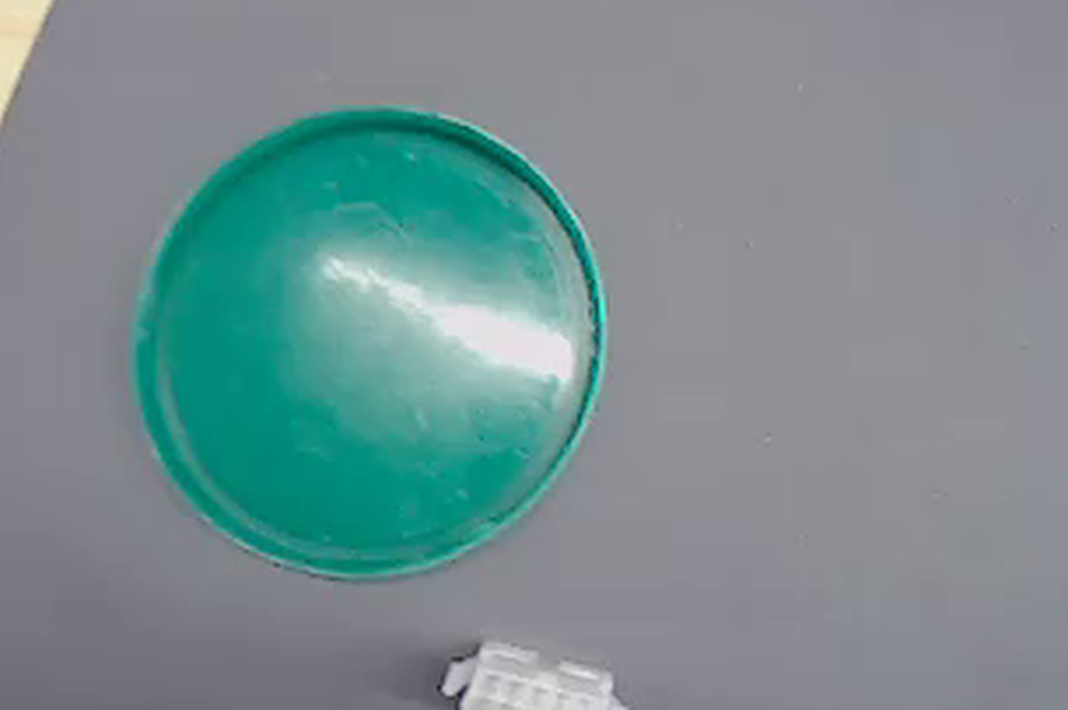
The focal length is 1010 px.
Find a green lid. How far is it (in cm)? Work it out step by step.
Pixel: (365, 341)
Edge pixels: (201, 512), (538, 176)
Apparent size = √((538 − 201)² + (512 − 176)²) = 476 px
Physical size ≈ 8.8 cm
Distance from the camera = focal length × physical size ÷ apparent size = 1010 × 8.8 ÷ 476 = 18.7 cm
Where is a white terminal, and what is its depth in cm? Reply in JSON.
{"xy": [534, 701], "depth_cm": 14.3}
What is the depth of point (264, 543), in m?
0.17
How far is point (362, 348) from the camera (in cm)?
18.0
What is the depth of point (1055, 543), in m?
0.15
